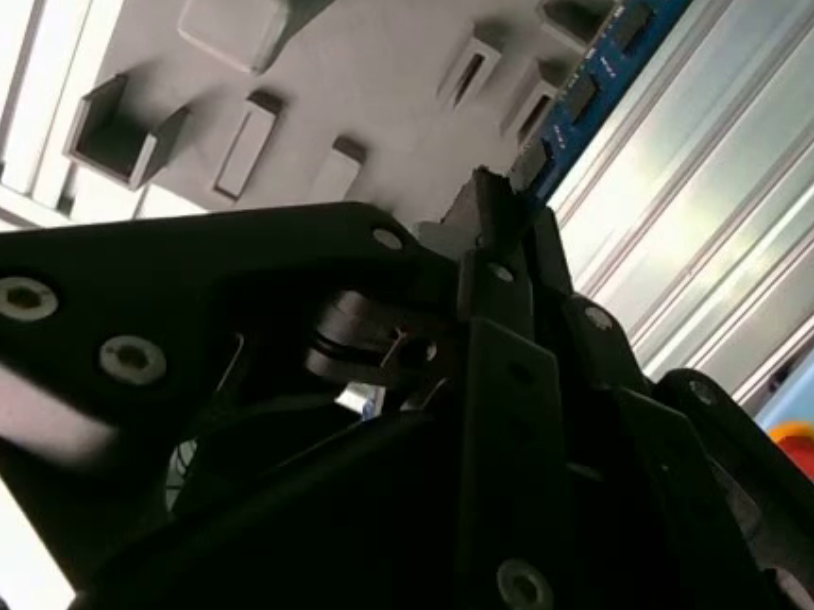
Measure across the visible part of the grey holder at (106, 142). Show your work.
Real span: about 4.6 cm
Edge pixels: (77, 108), (171, 153)
Span in the image = sqrt((171 - 77)^2 + (153 - 108)^2) = 104 px
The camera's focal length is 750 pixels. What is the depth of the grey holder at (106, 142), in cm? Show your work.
Depth = focal length * real span / span in the image = 750 * 4.6 / 104 = 33.2 cm
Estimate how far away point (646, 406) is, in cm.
10.0
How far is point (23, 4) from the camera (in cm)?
35.8
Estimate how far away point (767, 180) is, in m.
0.38
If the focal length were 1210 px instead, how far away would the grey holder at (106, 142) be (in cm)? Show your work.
Depth = focal length * real span / span in the image = 1210 * 4.6 / 104 = 53.5 cm
